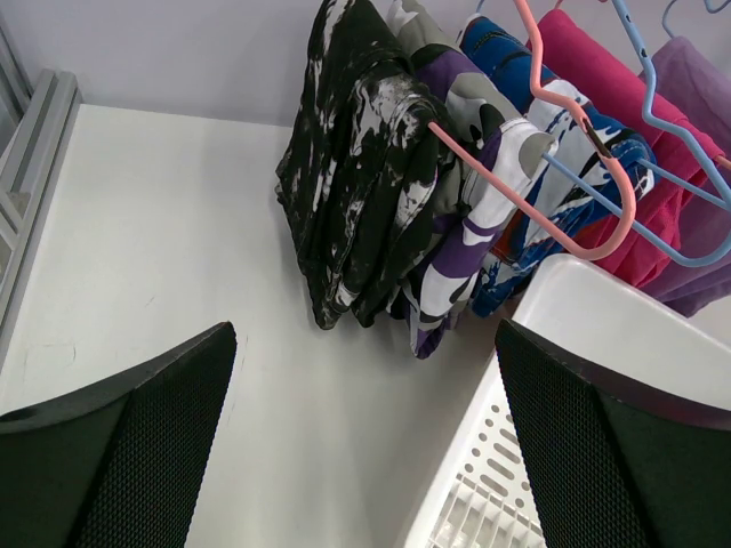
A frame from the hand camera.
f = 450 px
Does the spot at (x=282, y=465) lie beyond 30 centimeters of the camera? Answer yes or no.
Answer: Yes
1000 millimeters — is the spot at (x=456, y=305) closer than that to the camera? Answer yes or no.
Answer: Yes
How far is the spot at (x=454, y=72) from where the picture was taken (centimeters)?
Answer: 34.4 centimeters
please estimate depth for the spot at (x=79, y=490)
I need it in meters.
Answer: 0.070 meters
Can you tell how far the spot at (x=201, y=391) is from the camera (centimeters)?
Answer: 11.9 centimeters
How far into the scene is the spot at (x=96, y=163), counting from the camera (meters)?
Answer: 0.601 meters
